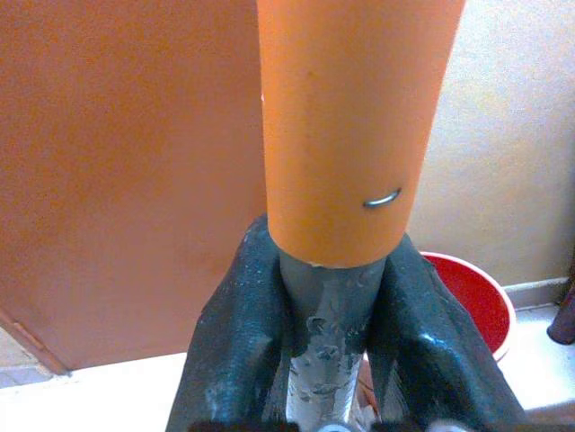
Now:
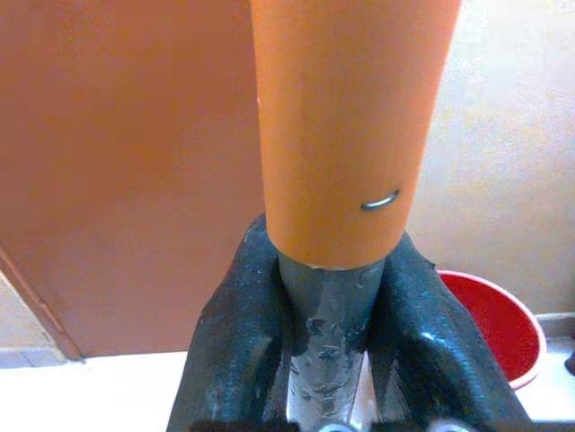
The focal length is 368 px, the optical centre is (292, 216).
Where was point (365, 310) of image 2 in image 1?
on the gripper
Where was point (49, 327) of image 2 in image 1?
[29, 344]
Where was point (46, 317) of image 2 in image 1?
[23, 335]
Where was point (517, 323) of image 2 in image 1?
[489, 300]
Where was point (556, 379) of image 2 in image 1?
[537, 348]
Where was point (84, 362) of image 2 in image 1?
[70, 375]
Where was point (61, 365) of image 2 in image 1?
[48, 381]
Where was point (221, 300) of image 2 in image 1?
on the gripper
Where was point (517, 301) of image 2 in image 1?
[488, 278]
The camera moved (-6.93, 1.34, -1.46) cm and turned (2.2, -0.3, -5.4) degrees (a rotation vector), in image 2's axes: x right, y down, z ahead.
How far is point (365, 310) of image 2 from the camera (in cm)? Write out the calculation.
Same point in image 1: it moves with the camera, so can't triangulate
Depth: about 7.0 cm
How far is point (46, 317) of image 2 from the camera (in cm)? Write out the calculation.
Same point in image 1: (23, 335)
Lens distortion: small
With the camera's turn undone = (23, 335) rotated by (-2.2, 0.3, 5.4) degrees = (12, 324)
Disparity in x = 12 - 46 = -34 px
Pixels from centre = 12 - 292 = -280 px
Depth = (focal length * move right - pixels from centre * move ahead) / disparity = (368 * (-6.93) - (-280) * (-1.46)) / (-34) = (-2550.24 - 408.8) / (-34) = -2959.04 / (-34) = 87.0 cm
